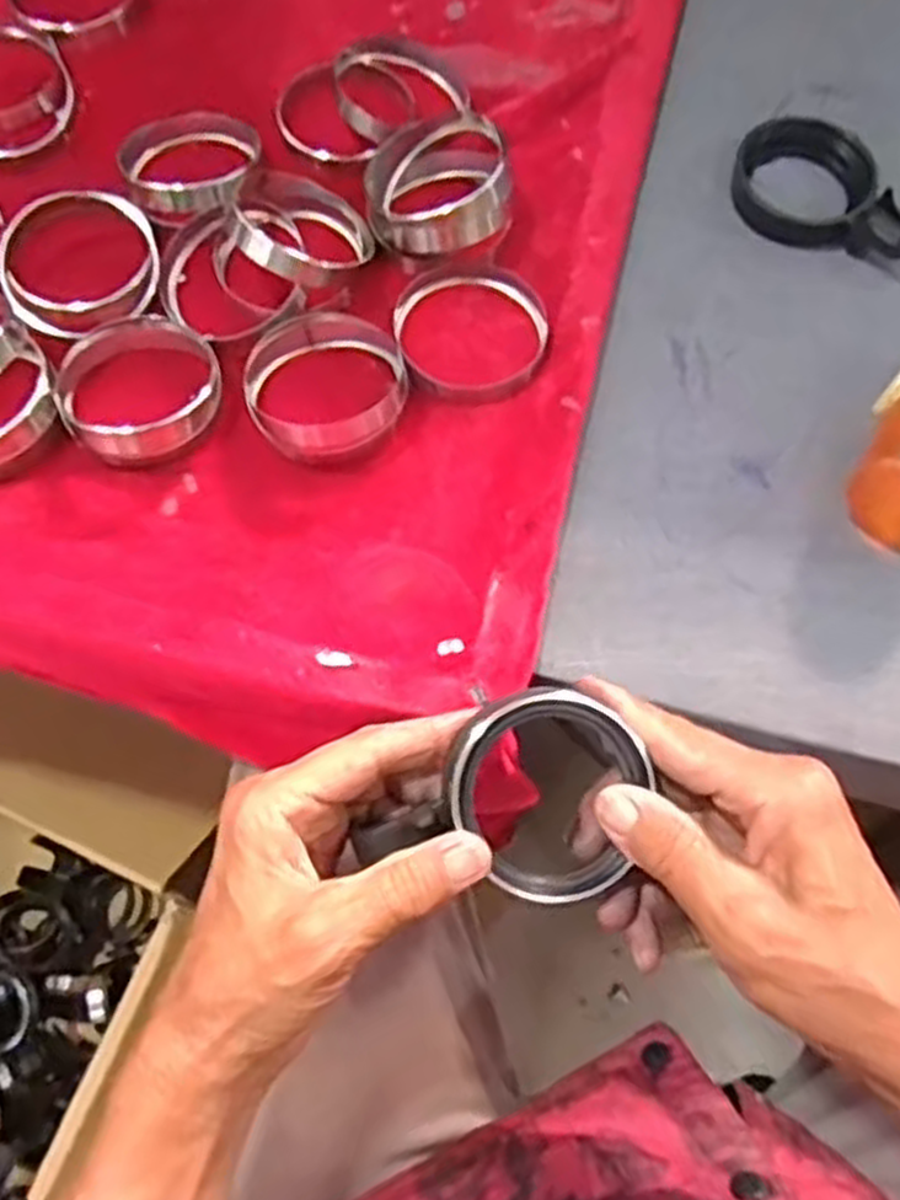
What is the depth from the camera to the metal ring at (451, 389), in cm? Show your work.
Opposite edges: (392, 332), (550, 332)
Actual size across the line of sight ≈ 7.4 cm
Apparent size = 550 - 392 = 158 px
Focal length ≈ 960 px
Distance from the camera = focal length · actual size / apparent size = 960 · 7.4 / 158 = 45.0 cm
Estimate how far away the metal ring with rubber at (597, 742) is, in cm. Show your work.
Opposite edges: (548, 686), (548, 906)
Actual size across the line of sight ≈ 7.6 cm
Apparent size = 906 - 686 = 220 px
Distance from the camera = focal length · actual size / apparent size = 960 · 7.6 / 220 = 33.2 cm
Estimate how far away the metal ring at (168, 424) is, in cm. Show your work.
Opposite edges: (55, 388), (223, 388)
Actual size across the line of sight ≈ 7.3 cm
Apparent size = 223 - 55 = 168 px
Distance from the camera = focal length · actual size / apparent size = 960 · 7.3 / 168 = 41.7 cm
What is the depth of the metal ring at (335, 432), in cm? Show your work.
Opposite edges: (242, 387), (410, 387)
Actual size across the line of sight ≈ 7.6 cm
Apparent size = 410 - 242 = 168 px
Distance from the camera = focal length · actual size / apparent size = 960 · 7.6 / 168 = 43.4 cm
